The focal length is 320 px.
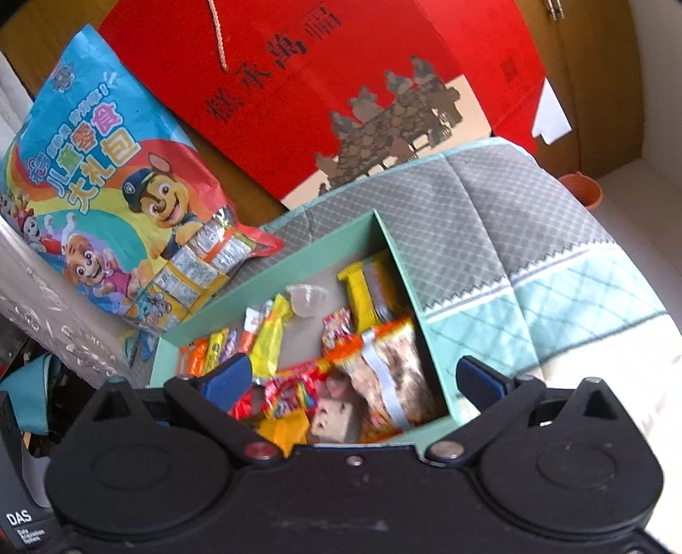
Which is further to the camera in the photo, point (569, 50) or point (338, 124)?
point (569, 50)

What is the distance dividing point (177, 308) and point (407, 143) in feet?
1.560

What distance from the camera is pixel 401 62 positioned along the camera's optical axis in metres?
0.356

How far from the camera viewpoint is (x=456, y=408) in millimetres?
184

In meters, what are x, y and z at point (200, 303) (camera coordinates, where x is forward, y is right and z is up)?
(0.512, -0.267, -0.039)

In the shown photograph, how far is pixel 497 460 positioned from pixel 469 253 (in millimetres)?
285

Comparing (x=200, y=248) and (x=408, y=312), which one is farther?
(x=200, y=248)

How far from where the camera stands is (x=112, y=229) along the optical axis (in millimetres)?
421

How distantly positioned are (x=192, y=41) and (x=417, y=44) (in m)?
0.302

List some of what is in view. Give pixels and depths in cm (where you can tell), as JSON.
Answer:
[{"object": "red gift bag", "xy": [341, 85], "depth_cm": 37.3}, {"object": "cartoon-dog snack bag", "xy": [106, 191], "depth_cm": 38.1}, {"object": "clear jelly cup", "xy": [307, 298]}, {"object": "cushion", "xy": [511, 239], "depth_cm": 29.1}, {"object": "orange pot", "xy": [582, 189], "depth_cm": 75.6}, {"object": "green box", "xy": [396, 251]}]

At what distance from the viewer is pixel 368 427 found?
230 millimetres

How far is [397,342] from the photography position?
232 millimetres

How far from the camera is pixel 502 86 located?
40.3 centimetres

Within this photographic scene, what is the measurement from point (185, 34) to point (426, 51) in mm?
328

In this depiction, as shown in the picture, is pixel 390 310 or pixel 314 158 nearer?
pixel 390 310

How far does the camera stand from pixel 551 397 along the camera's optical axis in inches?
2.94

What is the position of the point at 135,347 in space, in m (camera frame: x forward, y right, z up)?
(0.617, -0.519, -0.158)

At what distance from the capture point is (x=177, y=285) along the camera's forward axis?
18.73 inches
